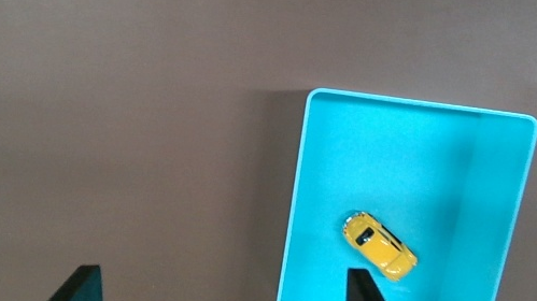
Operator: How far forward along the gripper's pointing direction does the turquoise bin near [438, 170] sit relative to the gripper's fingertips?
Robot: About 0.368 metres.
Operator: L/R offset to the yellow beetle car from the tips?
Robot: 0.154 metres to the right.
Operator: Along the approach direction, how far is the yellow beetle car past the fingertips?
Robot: About 0.347 metres.
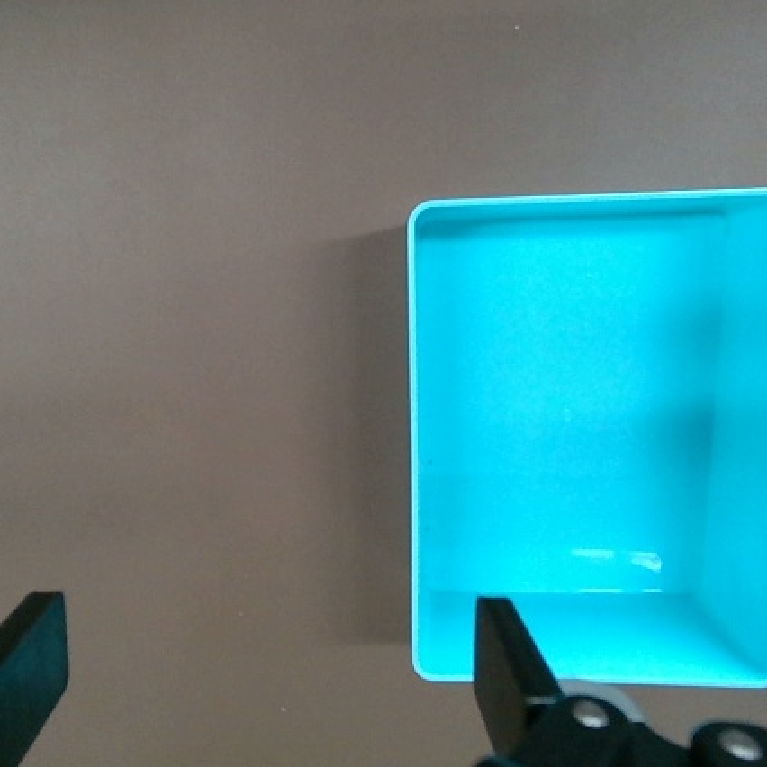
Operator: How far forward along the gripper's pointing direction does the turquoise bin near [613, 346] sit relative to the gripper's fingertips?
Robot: About 0.354 metres.
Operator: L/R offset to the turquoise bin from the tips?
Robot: 0.229 metres to the right.
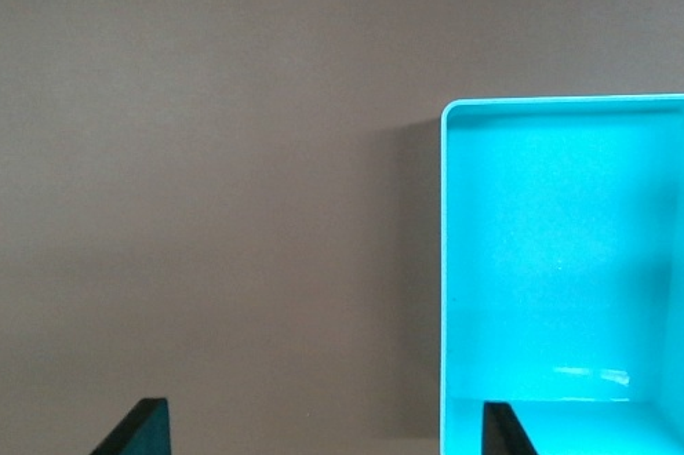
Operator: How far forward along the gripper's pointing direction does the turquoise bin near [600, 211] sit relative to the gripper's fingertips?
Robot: About 0.354 metres.
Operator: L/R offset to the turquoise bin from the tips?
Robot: 0.241 metres to the right.
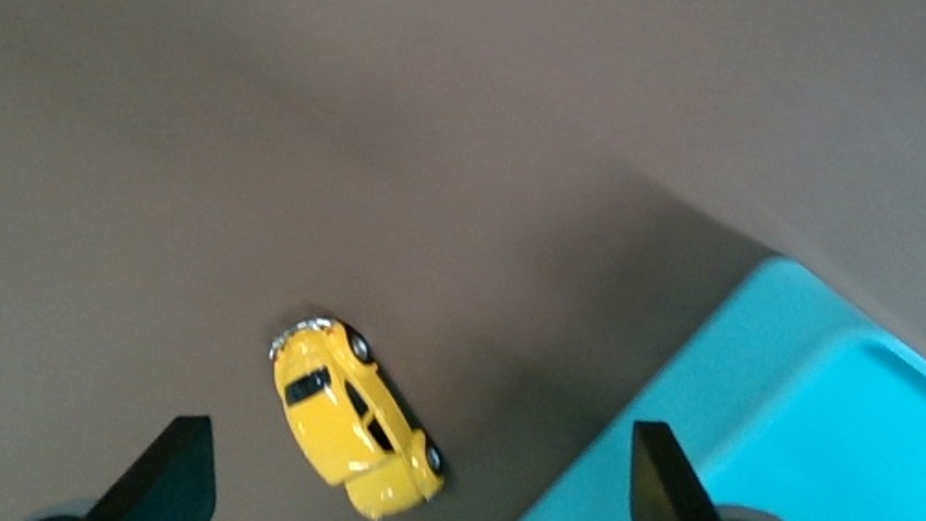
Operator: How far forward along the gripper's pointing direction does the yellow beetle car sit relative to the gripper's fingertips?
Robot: About 0.161 metres.
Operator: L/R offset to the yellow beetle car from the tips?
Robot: 0.046 metres to the left.
